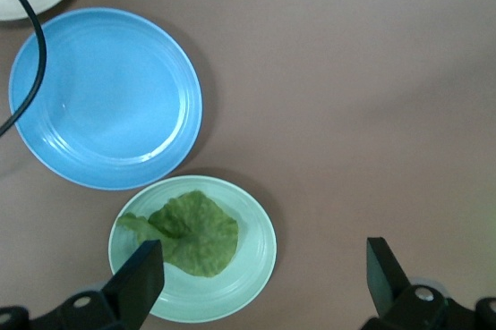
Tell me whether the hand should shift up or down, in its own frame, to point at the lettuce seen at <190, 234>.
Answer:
Down.
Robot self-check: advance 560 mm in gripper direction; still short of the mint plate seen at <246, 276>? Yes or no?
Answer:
No.
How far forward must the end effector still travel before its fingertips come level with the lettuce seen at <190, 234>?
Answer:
Approximately 25.0 cm.
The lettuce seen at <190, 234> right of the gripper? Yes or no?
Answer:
No.
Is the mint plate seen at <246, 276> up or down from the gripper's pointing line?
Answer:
Down.
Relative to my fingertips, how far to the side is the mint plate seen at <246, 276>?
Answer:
4.1 cm to the left.
